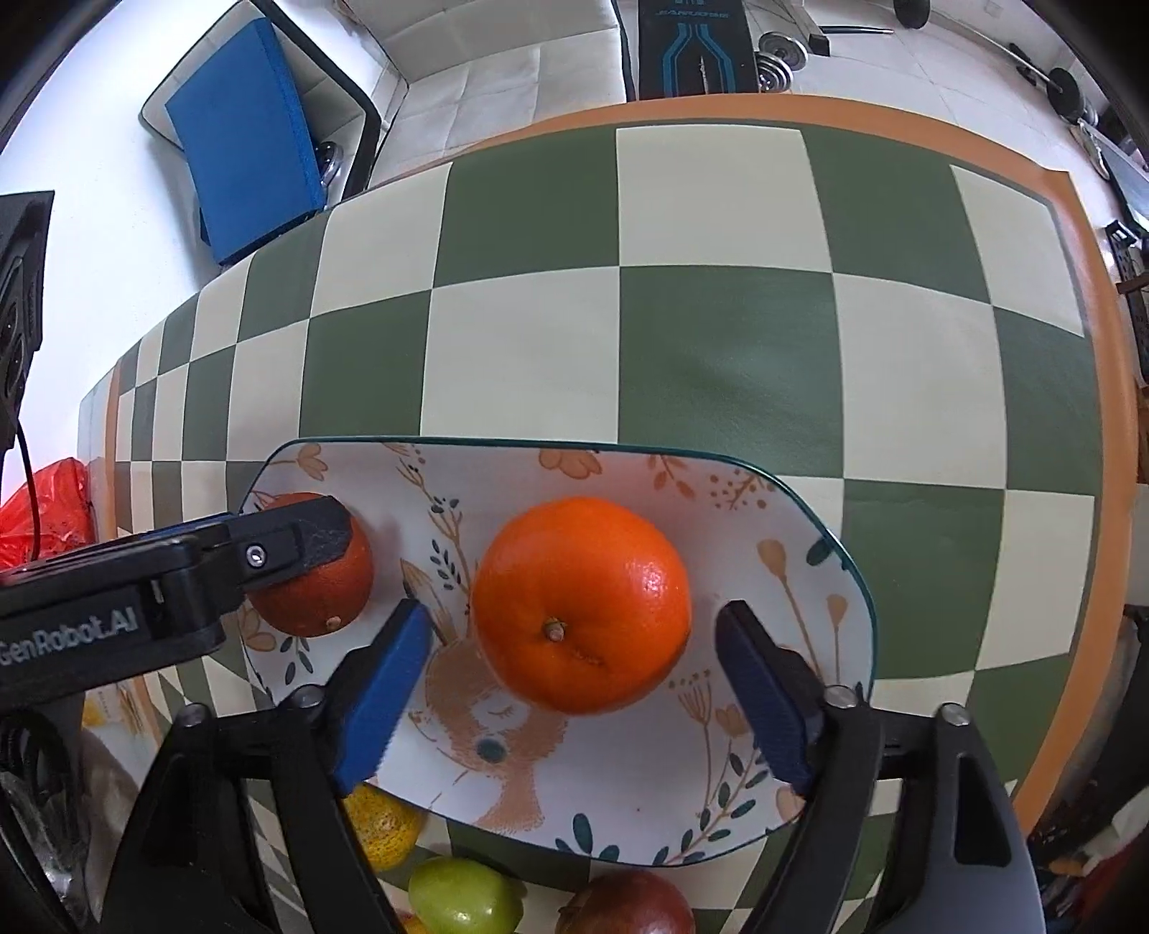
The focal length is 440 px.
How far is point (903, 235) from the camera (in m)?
0.116
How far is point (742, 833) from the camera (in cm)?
11.6
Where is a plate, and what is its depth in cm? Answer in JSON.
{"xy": [797, 510], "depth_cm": 11.0}
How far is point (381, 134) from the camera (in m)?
0.583
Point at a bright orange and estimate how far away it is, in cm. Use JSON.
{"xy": [582, 604], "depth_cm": 10.0}
